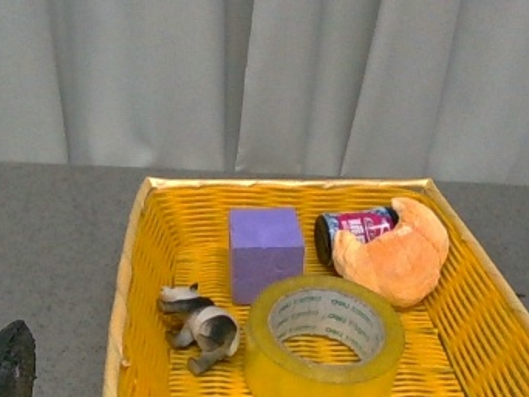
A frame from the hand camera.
the tape depth along approach from fingertips: 21.3 cm
lateral correction for the tape: Right
gripper-frame up/down to the tape: Down by 22.5 cm
